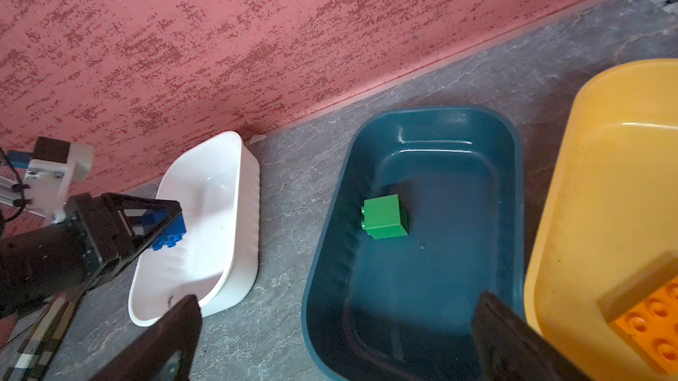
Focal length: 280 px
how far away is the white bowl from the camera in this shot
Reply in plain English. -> The range from the camera to the white bowl is 19.6 in.
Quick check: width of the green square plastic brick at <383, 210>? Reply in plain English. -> The width across the green square plastic brick at <383, 210> works out to 1.8 in.
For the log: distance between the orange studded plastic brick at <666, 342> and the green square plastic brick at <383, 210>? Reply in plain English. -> distance from the orange studded plastic brick at <666, 342> to the green square plastic brick at <383, 210> is roughly 8.0 in
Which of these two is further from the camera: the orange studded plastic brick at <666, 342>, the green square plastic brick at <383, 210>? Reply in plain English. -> Between the green square plastic brick at <383, 210> and the orange studded plastic brick at <666, 342>, the one that lies farther from the camera is the green square plastic brick.
